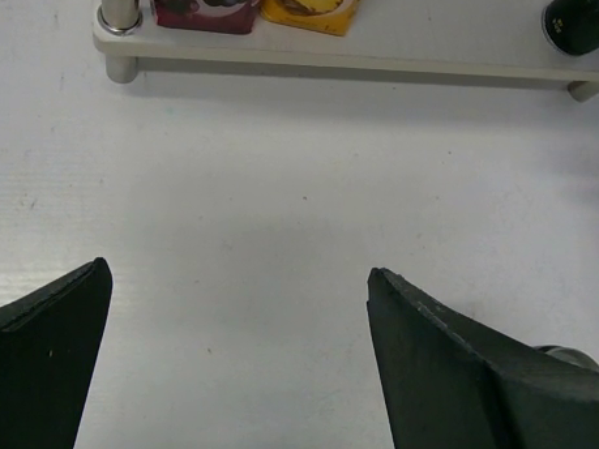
**Question:** At what distance from the camera does point column 111, row 225 appear (centimetres)? Number only.
**Answer:** 36.4

**Question:** What is the distance between the camera and point column 483, row 403 (centimetres)? Number only.
**Answer:** 7.8

**Question:** Point column 371, row 243 and point column 111, row 225: distance (centimetres)? Number only.
**Answer:** 20.6

**Question:** Let me check the distance from point column 157, row 398 to point column 253, row 107. Answer in centimetres. Number only.
**Answer:** 24.0

